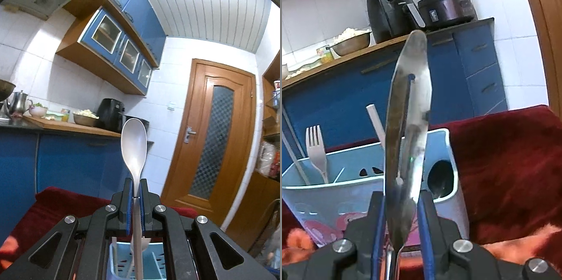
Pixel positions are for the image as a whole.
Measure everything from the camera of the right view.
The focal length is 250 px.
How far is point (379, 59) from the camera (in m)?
0.878
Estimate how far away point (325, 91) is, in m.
0.766
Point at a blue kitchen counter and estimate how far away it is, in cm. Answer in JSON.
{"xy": [440, 65], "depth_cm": 108.3}
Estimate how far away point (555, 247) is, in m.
0.173
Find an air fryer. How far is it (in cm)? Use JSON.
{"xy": [391, 12], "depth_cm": 111.4}
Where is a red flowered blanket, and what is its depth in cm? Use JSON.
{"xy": [542, 179], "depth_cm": 26.0}
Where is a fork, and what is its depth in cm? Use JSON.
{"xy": [317, 147], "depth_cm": 27.9}
